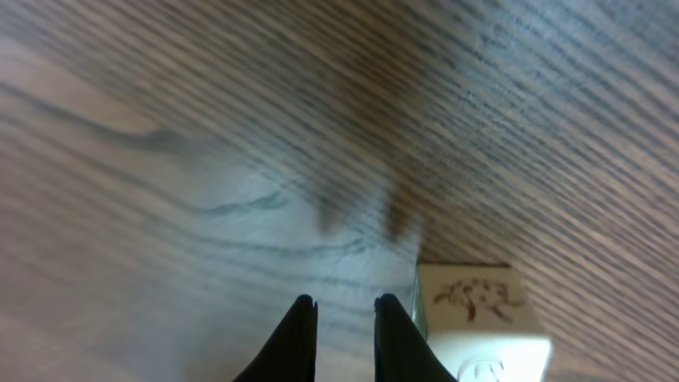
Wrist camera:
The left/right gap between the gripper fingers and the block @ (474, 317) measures 0.04 meters to the right.
